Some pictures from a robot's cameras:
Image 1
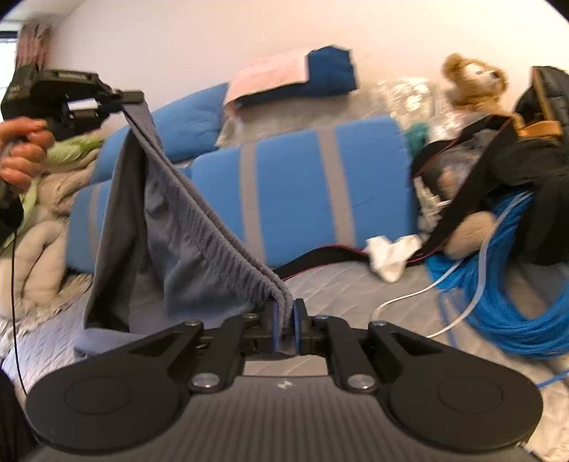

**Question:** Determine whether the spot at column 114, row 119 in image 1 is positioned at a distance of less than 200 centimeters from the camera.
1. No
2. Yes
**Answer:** 2.

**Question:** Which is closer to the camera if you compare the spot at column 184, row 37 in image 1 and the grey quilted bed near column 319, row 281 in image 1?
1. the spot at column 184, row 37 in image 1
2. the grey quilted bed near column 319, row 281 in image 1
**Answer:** 2.

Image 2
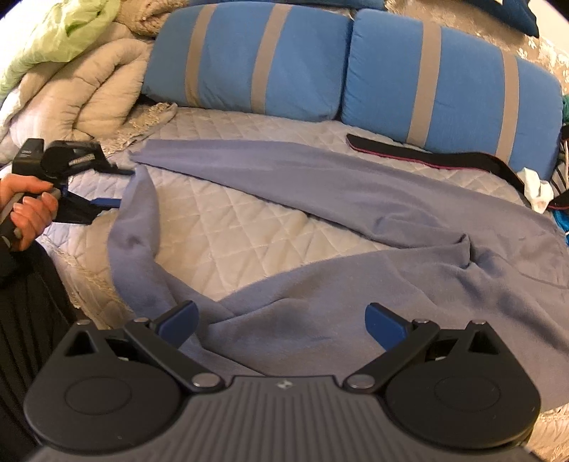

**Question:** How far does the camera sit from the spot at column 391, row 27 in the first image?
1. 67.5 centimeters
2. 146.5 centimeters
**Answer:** 1.

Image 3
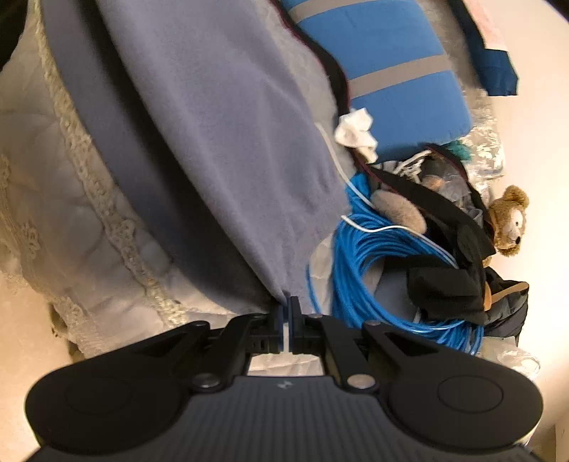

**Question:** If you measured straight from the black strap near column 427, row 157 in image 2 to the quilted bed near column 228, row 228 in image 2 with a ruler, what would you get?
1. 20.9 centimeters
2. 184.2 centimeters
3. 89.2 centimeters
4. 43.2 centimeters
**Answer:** 4.

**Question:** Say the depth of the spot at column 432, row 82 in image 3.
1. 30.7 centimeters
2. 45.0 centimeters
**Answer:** 2.

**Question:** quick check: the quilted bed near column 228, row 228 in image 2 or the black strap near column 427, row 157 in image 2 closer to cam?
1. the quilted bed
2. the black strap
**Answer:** 1.

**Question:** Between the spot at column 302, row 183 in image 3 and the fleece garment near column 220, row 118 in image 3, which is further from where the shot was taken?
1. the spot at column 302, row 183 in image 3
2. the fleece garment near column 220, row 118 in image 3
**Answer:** 1.

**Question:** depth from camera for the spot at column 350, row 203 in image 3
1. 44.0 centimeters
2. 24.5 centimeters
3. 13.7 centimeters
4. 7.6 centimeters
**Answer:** 1.

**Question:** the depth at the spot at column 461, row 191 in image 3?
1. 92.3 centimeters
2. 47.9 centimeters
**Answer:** 2.

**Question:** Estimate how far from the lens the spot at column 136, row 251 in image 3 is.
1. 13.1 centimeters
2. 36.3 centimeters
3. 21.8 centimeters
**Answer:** 1.

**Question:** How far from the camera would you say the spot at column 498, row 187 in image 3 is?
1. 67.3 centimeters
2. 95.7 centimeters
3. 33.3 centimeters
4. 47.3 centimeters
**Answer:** 1.

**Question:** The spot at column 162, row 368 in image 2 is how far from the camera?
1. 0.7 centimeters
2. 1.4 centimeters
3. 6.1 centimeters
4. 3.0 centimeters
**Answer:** 3.

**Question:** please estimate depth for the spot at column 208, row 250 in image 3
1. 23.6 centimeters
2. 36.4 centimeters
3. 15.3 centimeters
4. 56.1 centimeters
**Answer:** 3.

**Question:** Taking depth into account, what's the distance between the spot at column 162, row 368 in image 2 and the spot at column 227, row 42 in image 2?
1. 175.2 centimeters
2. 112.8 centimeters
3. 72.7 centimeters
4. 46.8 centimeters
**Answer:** 3.

